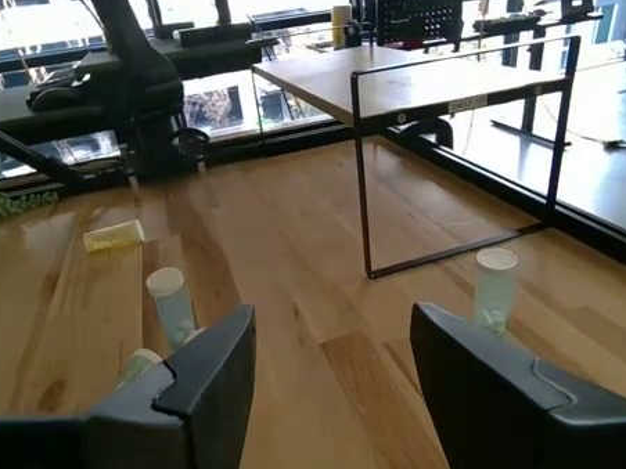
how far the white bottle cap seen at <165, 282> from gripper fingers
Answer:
about 248 mm
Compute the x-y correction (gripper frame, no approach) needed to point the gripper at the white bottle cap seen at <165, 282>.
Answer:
110 mm to the left / 88 mm down
